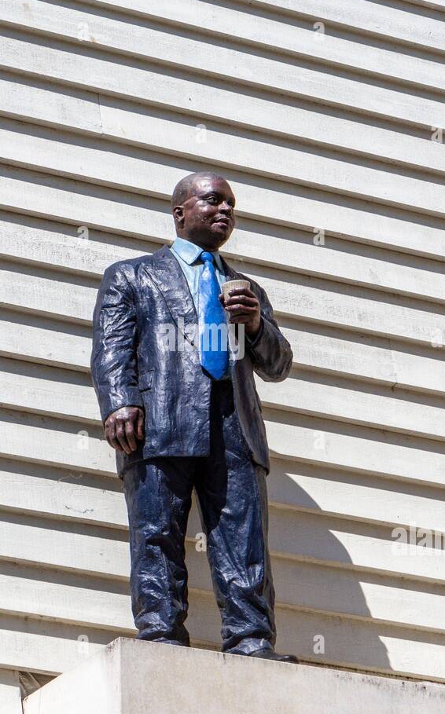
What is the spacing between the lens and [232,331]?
1293cm

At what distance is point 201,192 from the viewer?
521 inches

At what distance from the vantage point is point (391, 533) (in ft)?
46.2

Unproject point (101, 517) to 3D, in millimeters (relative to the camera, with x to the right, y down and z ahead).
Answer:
(-439, 580, 13214)

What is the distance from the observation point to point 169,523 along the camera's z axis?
12426mm

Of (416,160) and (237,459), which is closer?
(237,459)

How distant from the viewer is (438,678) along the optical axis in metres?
13.7

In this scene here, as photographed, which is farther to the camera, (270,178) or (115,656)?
(270,178)

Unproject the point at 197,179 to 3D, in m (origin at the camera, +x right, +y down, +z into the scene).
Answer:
(-0.09, -0.65, 13.28)

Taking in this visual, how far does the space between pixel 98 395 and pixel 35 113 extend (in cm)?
188

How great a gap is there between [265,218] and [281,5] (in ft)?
3.98

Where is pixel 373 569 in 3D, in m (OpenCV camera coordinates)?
(0.57, 0.81, 13.85)

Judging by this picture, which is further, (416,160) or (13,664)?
(416,160)

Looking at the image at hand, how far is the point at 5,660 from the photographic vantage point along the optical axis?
12.5 m

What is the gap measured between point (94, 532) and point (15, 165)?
5.32ft

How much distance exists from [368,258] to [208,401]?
2.46 metres

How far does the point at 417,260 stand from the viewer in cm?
1516

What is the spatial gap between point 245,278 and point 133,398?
34.1 inches

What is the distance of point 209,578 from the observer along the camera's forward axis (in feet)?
43.8

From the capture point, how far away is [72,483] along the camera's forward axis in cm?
1325

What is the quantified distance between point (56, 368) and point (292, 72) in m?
2.31
